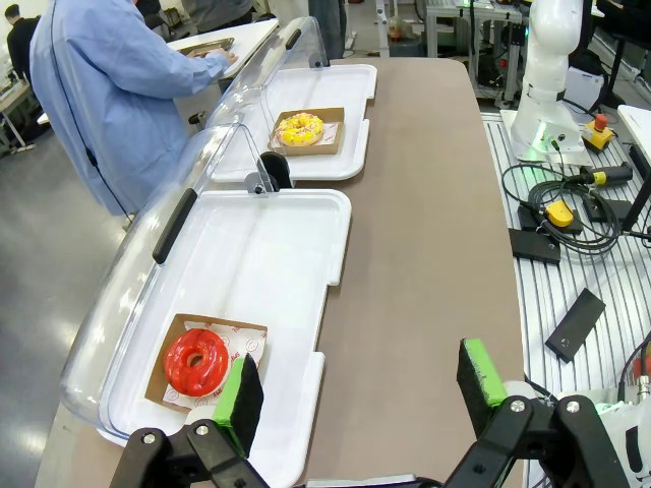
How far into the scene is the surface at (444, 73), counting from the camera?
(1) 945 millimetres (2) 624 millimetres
(1)
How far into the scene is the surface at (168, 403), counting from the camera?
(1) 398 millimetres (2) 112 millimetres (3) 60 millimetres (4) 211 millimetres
(1)
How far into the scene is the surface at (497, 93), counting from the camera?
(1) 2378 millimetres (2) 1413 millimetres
(1)
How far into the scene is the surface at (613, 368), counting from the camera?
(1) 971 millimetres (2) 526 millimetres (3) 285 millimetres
(2)
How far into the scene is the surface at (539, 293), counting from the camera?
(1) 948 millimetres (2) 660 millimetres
(2)
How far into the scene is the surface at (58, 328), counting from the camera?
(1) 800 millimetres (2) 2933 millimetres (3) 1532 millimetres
(3)
